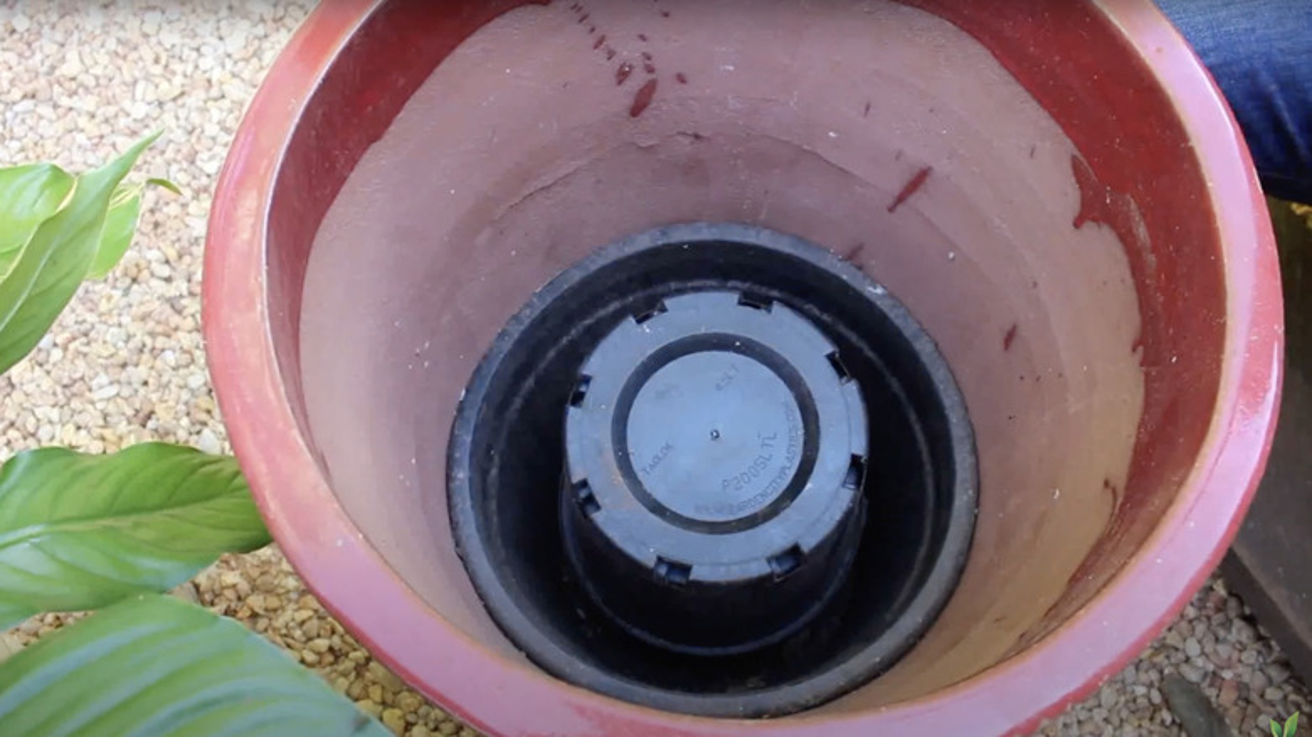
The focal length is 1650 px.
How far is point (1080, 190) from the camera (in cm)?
69.3
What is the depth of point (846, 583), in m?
0.82
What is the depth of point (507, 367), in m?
0.82
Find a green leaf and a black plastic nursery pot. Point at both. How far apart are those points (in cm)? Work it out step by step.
Green leaf: pixel (121, 224), depth ≈ 75.6 cm
Black plastic nursery pot: pixel (715, 471), depth ≈ 75.9 cm
Difference across the image ≈ 29.5 cm
Depth difference = 75.9 - 75.6 = 0.3 cm
Total distance = √(difference across the image² + depth difference²) = √(29.5² + 0.3²) = 29.5 cm
